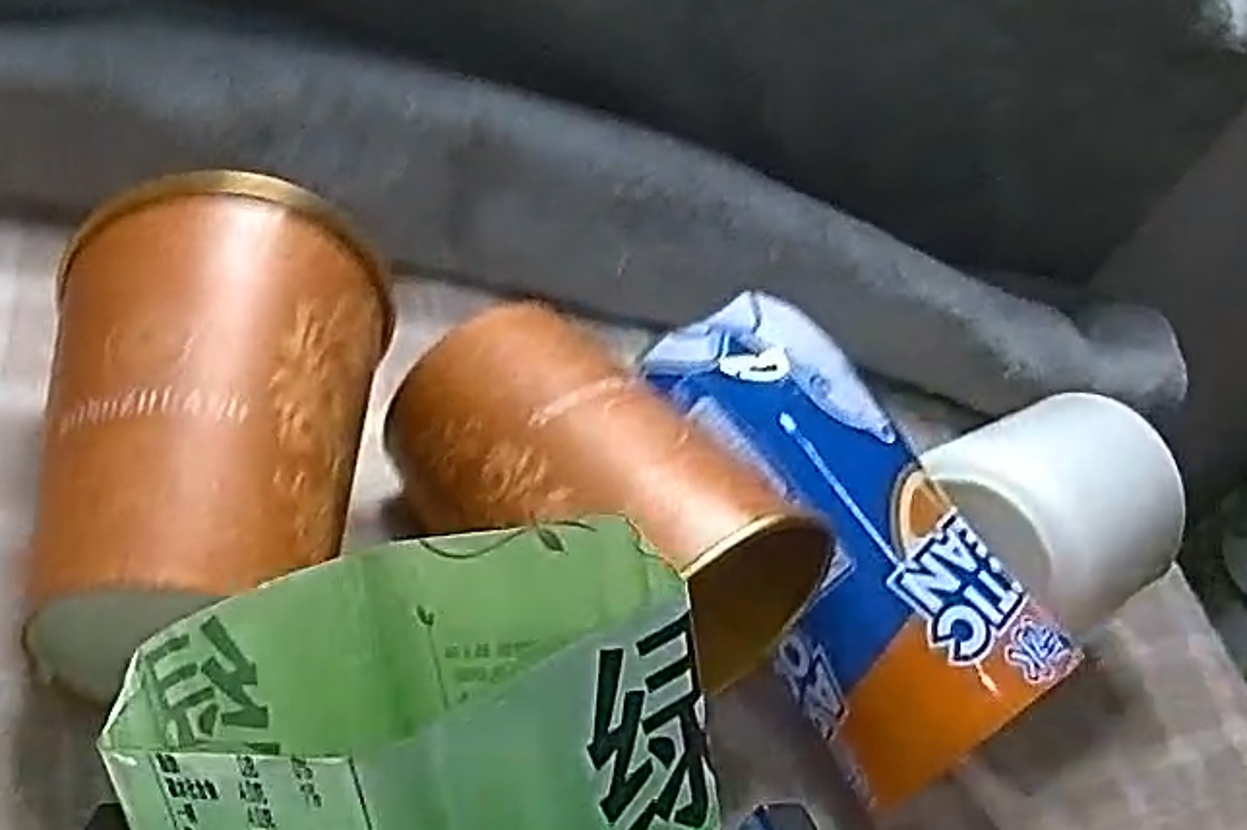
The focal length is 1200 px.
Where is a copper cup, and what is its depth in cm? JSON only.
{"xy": [221, 312], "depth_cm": 20.4}
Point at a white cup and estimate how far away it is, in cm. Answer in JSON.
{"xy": [1071, 486], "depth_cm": 28.7}
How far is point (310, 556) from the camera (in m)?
0.199
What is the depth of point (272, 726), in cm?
12.5
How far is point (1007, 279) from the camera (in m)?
0.461
